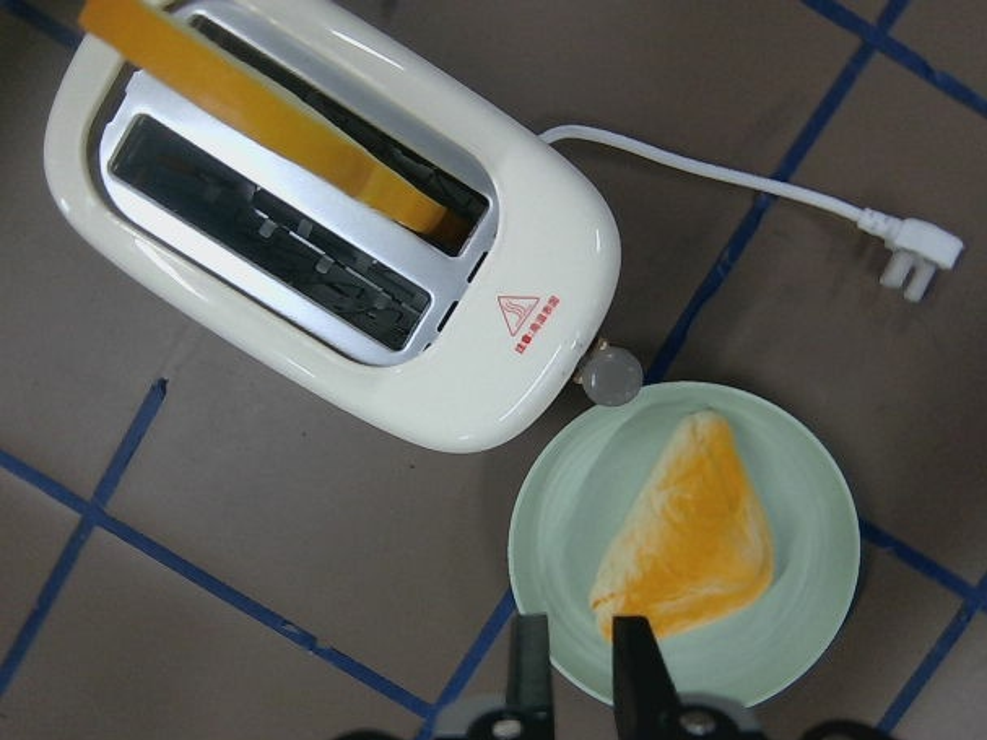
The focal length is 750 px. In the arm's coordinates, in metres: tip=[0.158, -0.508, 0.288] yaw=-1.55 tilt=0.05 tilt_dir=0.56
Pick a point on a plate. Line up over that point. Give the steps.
Plate: pixel (582, 483)
Going straight down, the gripper lands at: (559, 467)
Offset right in the picture ≈ 0.014 m
Offset up in the picture ≈ -0.010 m
Picture right, in the arm's axes = (cos(yaw), sin(yaw)) = (cos(-1.55), sin(-1.55)) = (0.021, -1.000)
Picture up, in the arm's axes = (-sin(yaw), cos(yaw)) = (1.000, 0.021)
Move = offset right × picture right + offset up × picture up = 0.014 × (0.021, -1.000) + (-0.010) × (1.000, 0.021) = (-0.010, -0.014) m
Goal = tip + move = (0.158, -0.508) + (-0.010, -0.014) = (0.148, -0.522) m
Distance to move = √((-0.010)² + (-0.014)²) = 0.017 m
Lined up before moving (within 0.02 m)? 0.017 < 0.02, so yes
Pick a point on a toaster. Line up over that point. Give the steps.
Toaster: pixel (443, 337)
Going straight down, the gripper lands at: (559, 467)
Offset right in the picture ≈ -0.044 m
Offset up in the picture ≈ 0.074 m
Picture right, in the arm's axes = (cos(yaw), sin(yaw)) = (cos(-1.55), sin(-1.55)) = (0.021, -1.000)
Picture up, in the arm's axes = (-sin(yaw), cos(yaw)) = (1.000, 0.021)
Move = offset right × picture right + offset up × picture up = -0.044 × (0.021, -1.000) + 0.074 × (1.000, 0.021) = (0.073, 0.046) m
Goal = tip + move = (0.158, -0.508) + (0.073, 0.046) = (0.231, -0.462) m
Distance to move = √(0.073² + 0.046²) = 0.086 m
Lined up before moving (within 0.02 m)? 0.086 ≥ 0.02, so no
